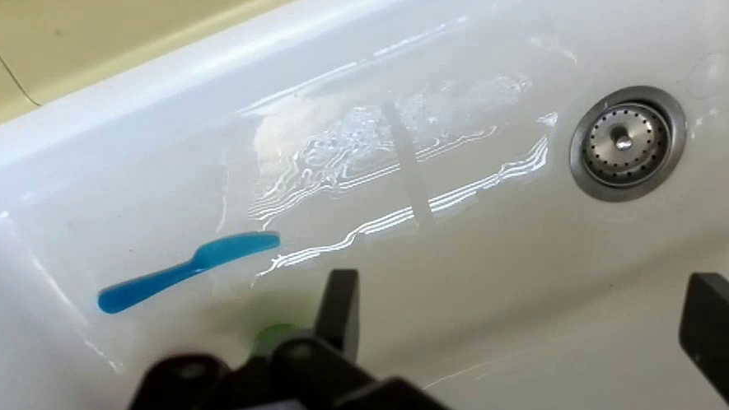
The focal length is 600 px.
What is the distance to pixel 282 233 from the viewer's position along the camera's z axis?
1.798 feet

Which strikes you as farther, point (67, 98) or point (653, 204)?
point (653, 204)

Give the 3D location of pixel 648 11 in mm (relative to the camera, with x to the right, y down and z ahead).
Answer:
(233, -158, 487)

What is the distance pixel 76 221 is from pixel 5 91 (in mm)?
249

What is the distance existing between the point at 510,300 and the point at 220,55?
0.399 metres

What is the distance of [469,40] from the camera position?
487mm

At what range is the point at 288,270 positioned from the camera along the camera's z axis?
565 mm

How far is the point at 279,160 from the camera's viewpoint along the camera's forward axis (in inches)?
20.43

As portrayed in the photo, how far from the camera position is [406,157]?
1.728 ft

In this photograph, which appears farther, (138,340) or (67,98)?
(138,340)

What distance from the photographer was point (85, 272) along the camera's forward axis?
547mm

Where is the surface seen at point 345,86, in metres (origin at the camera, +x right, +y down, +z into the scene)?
(-0.015, -0.096, 0.496)

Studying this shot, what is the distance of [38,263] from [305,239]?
0.227 m

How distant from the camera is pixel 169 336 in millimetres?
585

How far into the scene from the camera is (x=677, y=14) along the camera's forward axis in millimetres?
489

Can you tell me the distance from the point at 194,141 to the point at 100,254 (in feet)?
0.449

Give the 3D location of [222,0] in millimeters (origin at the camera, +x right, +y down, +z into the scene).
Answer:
(-65, -94, 286)

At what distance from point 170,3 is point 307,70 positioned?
206mm

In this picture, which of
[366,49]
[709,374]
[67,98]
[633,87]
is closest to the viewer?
[709,374]

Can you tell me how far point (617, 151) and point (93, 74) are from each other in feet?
1.433

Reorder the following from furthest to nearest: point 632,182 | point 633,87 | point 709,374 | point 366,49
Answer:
point 632,182
point 633,87
point 366,49
point 709,374

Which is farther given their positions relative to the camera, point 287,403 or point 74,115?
point 74,115

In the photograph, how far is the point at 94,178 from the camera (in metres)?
0.512
